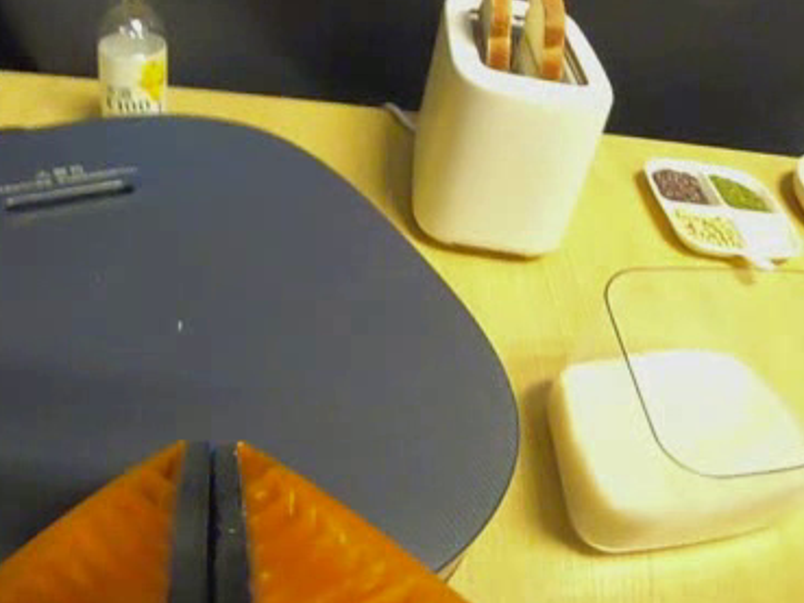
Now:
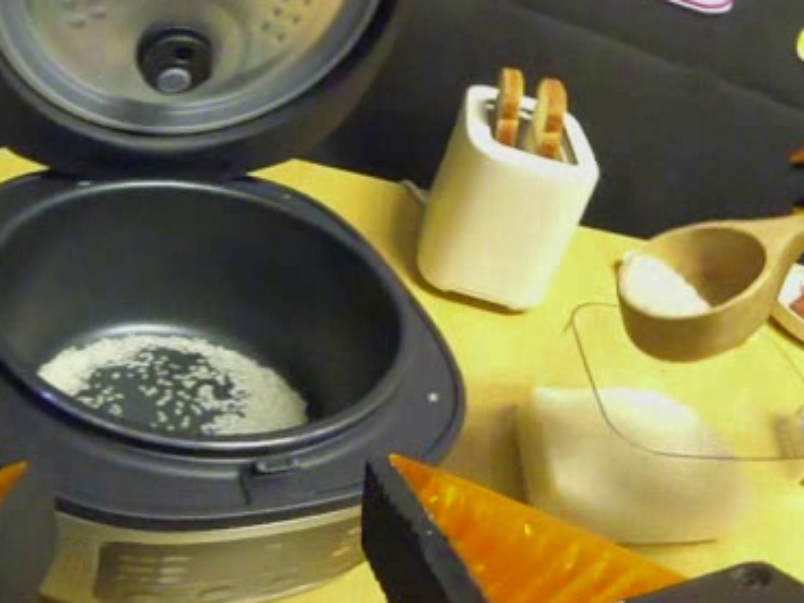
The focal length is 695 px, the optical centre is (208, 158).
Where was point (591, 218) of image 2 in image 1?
[608, 131]
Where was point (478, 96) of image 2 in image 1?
[459, 6]
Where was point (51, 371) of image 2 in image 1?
hidden
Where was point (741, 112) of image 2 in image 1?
out of view
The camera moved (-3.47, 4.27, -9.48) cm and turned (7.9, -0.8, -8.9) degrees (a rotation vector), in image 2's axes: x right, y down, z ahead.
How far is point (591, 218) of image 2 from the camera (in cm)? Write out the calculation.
Match in image 1: (608, 131)
Lens distortion: too large to triangulate
Estimated depth ≈ 86.0 cm
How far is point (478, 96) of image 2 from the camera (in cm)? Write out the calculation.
Match in image 1: (459, 6)
Lens distortion: too large to triangulate
Estimated depth ≈ 67.7 cm
